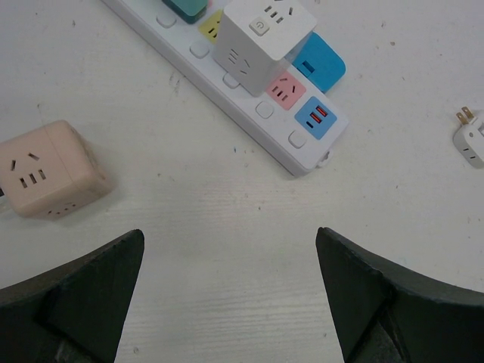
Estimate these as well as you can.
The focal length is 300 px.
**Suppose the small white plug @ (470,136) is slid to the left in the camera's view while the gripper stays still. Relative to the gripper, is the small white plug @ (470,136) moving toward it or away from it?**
toward it

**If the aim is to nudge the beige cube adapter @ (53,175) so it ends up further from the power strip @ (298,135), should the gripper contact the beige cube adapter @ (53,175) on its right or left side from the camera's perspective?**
right

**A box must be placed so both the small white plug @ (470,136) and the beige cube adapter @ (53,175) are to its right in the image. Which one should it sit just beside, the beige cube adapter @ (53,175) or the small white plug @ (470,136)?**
the beige cube adapter

